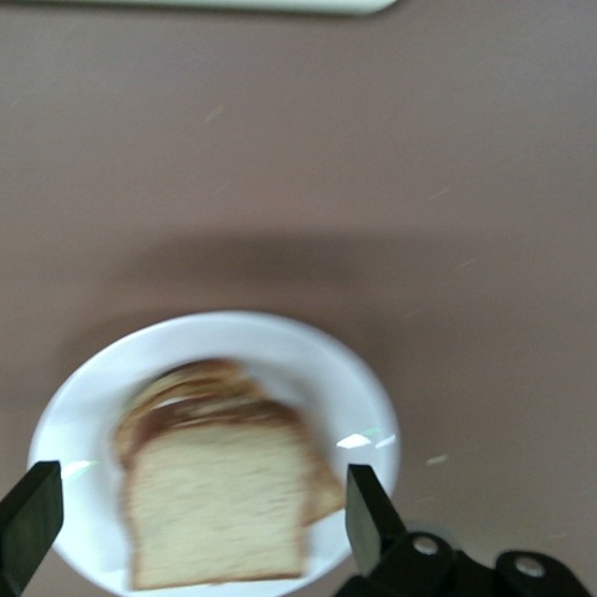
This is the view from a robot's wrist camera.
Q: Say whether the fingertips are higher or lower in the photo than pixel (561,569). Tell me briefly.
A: In the photo, the fingertips appear higher than pixel (561,569).
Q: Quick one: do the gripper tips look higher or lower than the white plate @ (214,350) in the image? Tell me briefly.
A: The gripper tips are lower in the image.
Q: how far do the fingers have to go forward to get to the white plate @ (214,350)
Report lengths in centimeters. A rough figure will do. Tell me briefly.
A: Around 12 cm to go.
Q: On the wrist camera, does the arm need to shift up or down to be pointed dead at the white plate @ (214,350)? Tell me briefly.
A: That's a move up.
